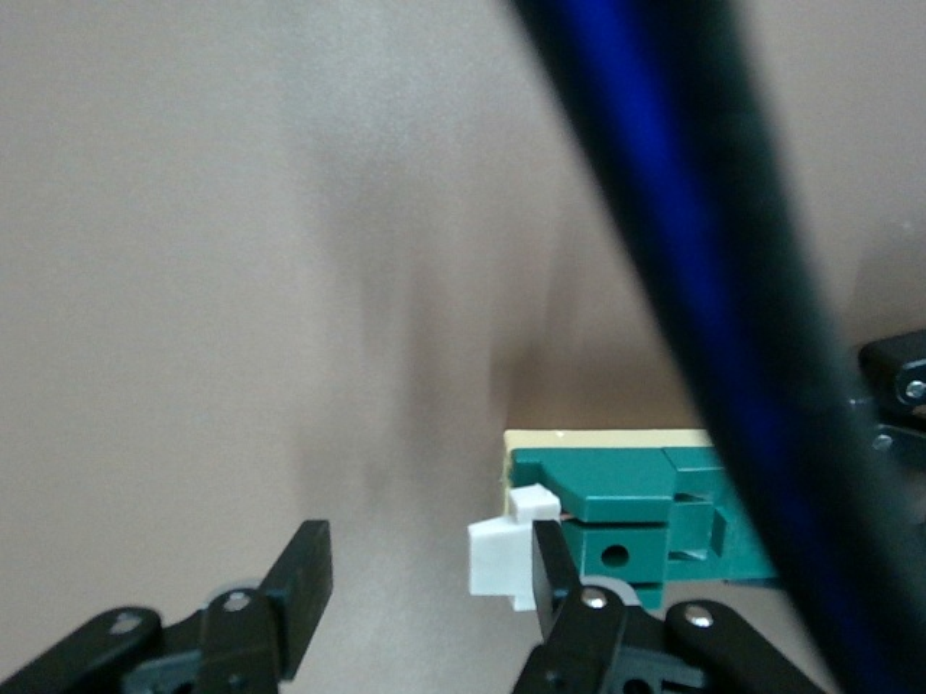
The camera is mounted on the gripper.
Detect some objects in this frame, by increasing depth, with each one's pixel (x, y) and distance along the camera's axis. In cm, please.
1. white plastic part: [501, 548]; 16.2 cm
2. green plastic block: [647, 519]; 16.5 cm

